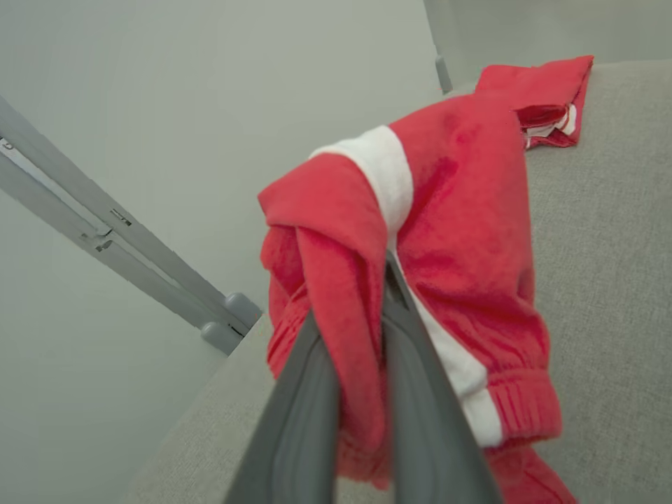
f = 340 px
Which sits closer to the camera, the spot at pixel (138, 33) or the spot at pixel (259, 59), in this frame?

The spot at pixel (138, 33).

Figure out whether the spot at pixel (95, 404) or the spot at pixel (7, 381) is nearer the camera.

The spot at pixel (7, 381).

Tell me how far into the scene the spot at pixel (206, 319) sits, measured from the camera.

~68.9 cm.

Taking depth into account, what's the distance between the spot at pixel (640, 483) and the spot at pixel (206, 319)?

~66.4 cm.

how far is the spot at pixel (259, 59) from the spot at pixel (190, 374) in real life

~62.8 cm.

Okay, the spot at pixel (640, 483) versus the spot at pixel (190, 374): which one's closer to the camera?

The spot at pixel (640, 483).

What is the distance between the spot at pixel (95, 404) and the spot at pixel (138, 33), measured point to point?

~60.0 cm.

